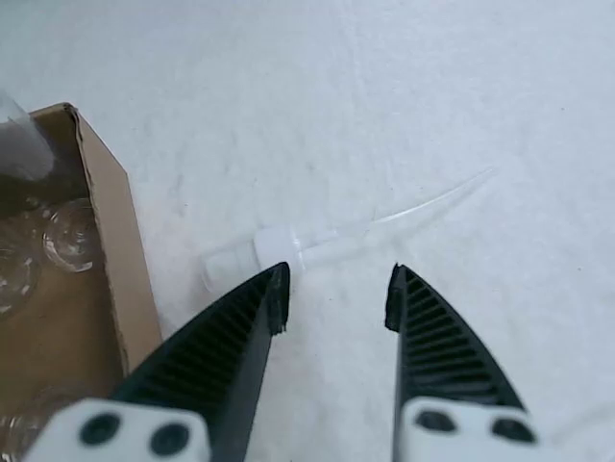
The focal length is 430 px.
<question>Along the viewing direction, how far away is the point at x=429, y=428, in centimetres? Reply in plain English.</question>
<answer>The point at x=429, y=428 lies at roughly 7.6 cm from the camera.</answer>
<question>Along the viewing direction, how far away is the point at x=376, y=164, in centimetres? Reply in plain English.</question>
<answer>The point at x=376, y=164 lies at roughly 23.1 cm from the camera.</answer>
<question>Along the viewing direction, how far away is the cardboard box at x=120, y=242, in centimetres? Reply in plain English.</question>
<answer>The cardboard box at x=120, y=242 lies at roughly 17.8 cm from the camera.</answer>
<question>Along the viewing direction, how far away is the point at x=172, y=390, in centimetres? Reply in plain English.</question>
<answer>The point at x=172, y=390 lies at roughly 8.8 cm from the camera.</answer>
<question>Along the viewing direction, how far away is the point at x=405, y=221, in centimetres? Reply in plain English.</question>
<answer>The point at x=405, y=221 lies at roughly 21.4 cm from the camera.</answer>
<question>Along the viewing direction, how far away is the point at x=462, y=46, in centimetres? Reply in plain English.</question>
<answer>The point at x=462, y=46 lies at roughly 26.9 cm from the camera.</answer>
